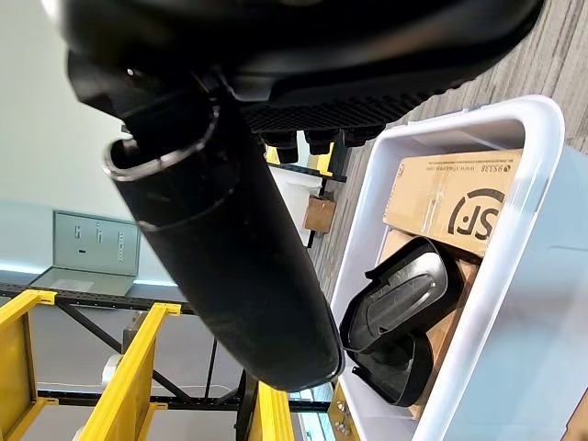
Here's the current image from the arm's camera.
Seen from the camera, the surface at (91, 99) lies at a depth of 2.0 in.
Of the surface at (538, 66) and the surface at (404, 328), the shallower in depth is the surface at (404, 328).
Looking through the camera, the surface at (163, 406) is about 41.7 in away.
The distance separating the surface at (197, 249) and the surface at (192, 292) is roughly 0.5 in.
